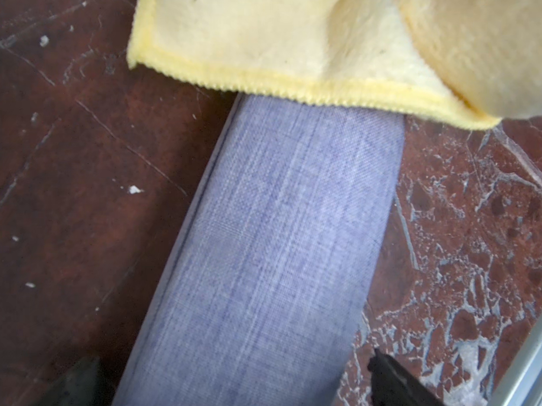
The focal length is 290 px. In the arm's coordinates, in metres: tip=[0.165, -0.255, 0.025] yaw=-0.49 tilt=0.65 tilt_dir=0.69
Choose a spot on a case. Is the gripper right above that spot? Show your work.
Case: pixel (271, 241)
Going straight down, the gripper lands at: (236, 371)
Offset right in the picture: about 0.005 m
Offset up in the picture: about 0.039 m
Picture right, in the arm's axes = (cos(yaw), sin(yaw)) = (cos(-0.49), sin(-0.49)) = (0.882, -0.471)
Picture up, in the arm's axes = (-sin(yaw), cos(yaw)) = (0.471, 0.882)
Move = offset right * picture right + offset up * picture up = 0.005 * (0.882, -0.471) + 0.039 * (0.471, 0.882) = (0.023, 0.032) m
Target = tip + move = (0.165, -0.255) + (0.023, 0.032) = (0.188, -0.223) m
Distance to move = sqrt(0.023^2 + 0.032^2) = 0.039 m
Lined up (within 0.02 m)? 0.039 >= 0.02, so no
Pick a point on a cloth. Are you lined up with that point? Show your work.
Cloth: pixel (271, 16)
Going straight down, the gripper lands at: (236, 371)
Offset right in the picture: about 0.007 m
Offset up in the picture: about 0.106 m
Picture right, in the arm's axes = (cos(yaw), sin(yaw)) = (cos(-0.49), sin(-0.49)) = (0.882, -0.471)
Picture up, in the arm's axes = (-sin(yaw), cos(yaw)) = (0.471, 0.882)
Move = offset right * picture right + offset up * picture up = 0.007 * (0.882, -0.471) + 0.106 * (0.471, 0.882) = (0.056, 0.090) m
Target = tip + move = (0.165, -0.255) + (0.056, 0.090) = (0.221, -0.165) m
Distance to move = sqrt(0.056^2 + 0.090^2) = 0.106 m
Lined up (within 0.02 m)? 0.106 >= 0.02, so no
